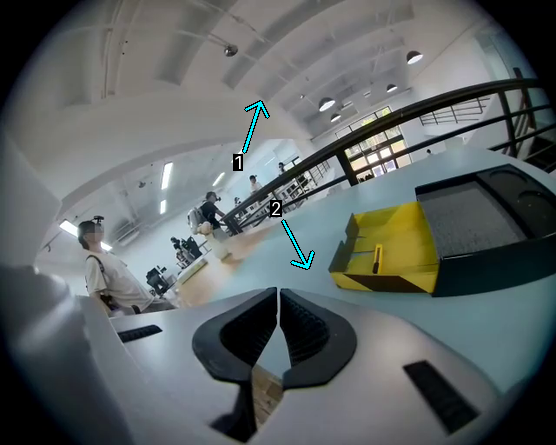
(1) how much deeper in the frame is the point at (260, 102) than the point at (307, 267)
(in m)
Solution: about 2.57 meters
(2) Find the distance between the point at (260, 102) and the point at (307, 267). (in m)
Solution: about 4.39 meters
